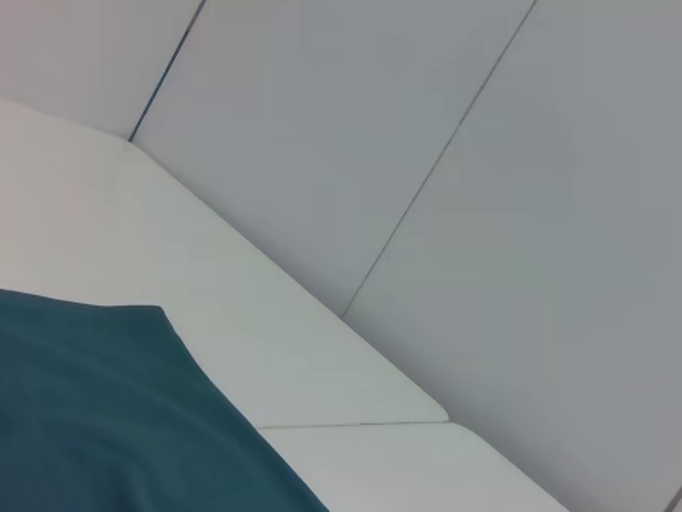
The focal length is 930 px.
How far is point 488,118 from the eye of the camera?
37.82 inches

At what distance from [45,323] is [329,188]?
501mm

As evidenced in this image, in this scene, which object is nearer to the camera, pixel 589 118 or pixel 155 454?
pixel 155 454

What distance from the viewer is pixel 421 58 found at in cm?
101.2

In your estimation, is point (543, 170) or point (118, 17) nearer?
point (543, 170)

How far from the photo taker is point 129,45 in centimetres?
112.9

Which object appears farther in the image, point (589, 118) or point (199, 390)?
point (589, 118)

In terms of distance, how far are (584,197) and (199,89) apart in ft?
1.691

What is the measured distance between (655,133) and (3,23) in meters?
0.677

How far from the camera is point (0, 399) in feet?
1.631

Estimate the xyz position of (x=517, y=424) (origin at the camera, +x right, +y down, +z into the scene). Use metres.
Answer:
(0.172, 0.164, 0.905)

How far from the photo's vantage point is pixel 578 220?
2.940 feet

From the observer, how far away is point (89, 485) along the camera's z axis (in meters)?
0.470

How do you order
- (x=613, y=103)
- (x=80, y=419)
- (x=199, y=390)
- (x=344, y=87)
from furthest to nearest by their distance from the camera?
1. (x=344, y=87)
2. (x=613, y=103)
3. (x=199, y=390)
4. (x=80, y=419)

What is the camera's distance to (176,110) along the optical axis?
118.3cm

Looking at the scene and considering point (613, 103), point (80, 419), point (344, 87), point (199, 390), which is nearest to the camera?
point (80, 419)

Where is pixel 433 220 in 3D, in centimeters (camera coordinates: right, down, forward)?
(9.8, -3.7, 98.3)

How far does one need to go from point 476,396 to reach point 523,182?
220 millimetres

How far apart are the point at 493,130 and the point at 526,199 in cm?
8.3

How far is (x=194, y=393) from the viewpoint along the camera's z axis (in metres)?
0.628

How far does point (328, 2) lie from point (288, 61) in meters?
0.082

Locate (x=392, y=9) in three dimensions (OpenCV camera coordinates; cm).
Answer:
(5.7, -27.3, 103.7)

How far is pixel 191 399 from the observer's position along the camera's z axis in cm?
61.9
